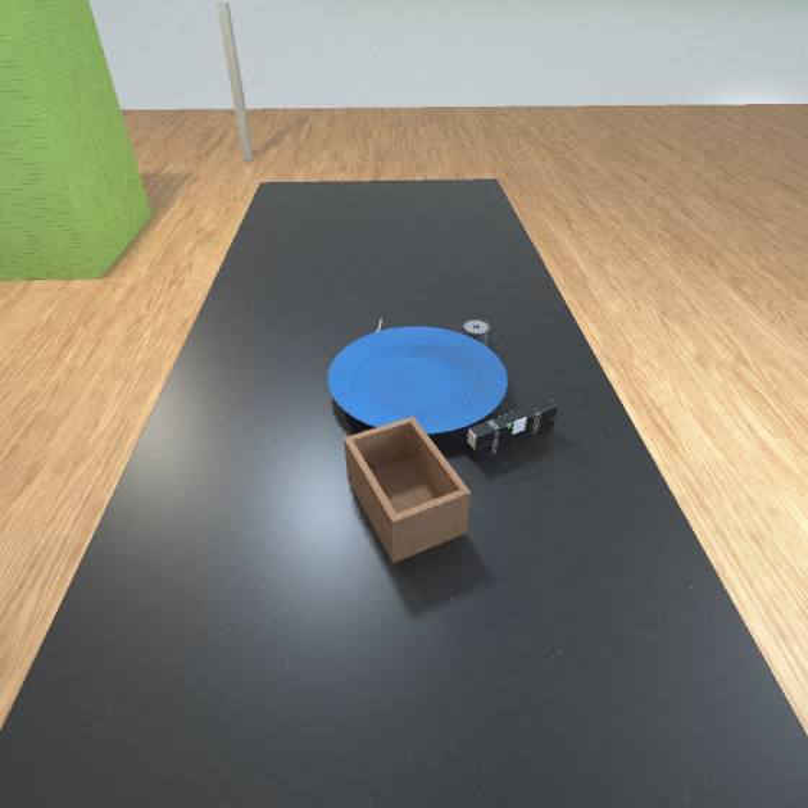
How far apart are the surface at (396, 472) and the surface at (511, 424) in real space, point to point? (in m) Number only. 0.125
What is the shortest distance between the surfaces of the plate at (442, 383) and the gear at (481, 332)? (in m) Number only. 0.007
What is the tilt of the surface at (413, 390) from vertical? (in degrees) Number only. 90
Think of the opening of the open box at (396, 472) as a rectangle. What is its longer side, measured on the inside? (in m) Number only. 0.094
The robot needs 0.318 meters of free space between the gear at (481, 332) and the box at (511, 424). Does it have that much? Nope.
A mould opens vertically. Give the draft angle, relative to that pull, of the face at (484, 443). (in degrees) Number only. 1
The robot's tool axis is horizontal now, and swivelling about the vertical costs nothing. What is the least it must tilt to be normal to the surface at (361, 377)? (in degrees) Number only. 69
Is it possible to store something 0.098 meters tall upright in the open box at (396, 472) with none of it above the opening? Nope.
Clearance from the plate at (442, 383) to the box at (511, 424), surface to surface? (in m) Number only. 0.014
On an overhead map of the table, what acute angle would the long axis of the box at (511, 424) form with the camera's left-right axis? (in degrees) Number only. 28
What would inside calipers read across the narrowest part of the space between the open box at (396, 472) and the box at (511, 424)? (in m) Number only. 0.051
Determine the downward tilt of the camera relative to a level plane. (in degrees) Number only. 40
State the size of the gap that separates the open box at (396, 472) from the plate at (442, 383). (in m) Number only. 0.010
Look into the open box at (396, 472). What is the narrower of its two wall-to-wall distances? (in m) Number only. 0.058
